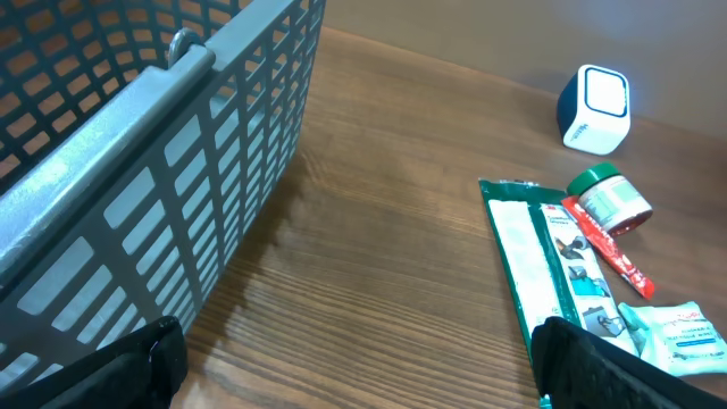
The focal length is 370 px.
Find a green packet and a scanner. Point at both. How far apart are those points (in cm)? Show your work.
Green packet: at (534, 261), depth: about 44.3 cm
Scanner: at (594, 108), depth: about 57.1 cm
Offset across the image: about 26.9 cm
Depth offset = 57.1 - 44.3 = 12.8 cm
Straight-line distance = sqrt(offset across the image^2 + depth offset^2) = sqrt(26.9^2 + 12.8^2) = 29.8 cm
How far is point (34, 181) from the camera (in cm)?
11.0
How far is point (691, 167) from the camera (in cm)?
63.4
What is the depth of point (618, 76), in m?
0.598
